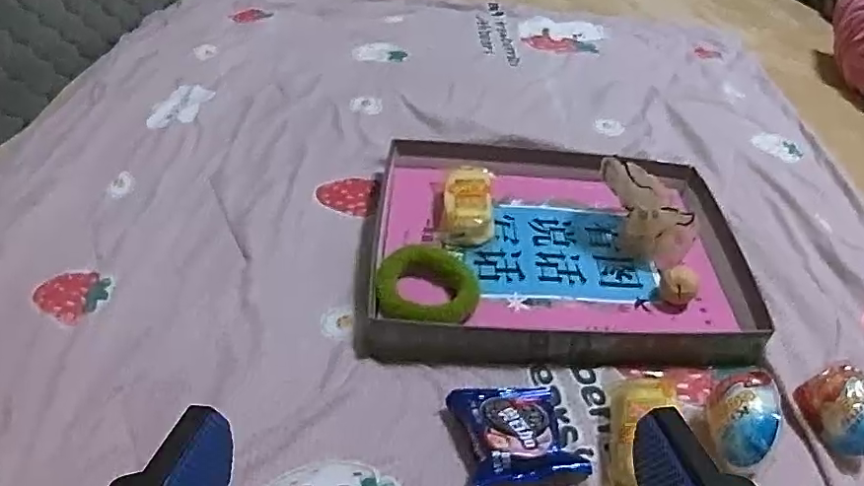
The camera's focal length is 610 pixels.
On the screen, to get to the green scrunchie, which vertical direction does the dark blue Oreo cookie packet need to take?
Up
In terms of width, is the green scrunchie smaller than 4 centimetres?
No
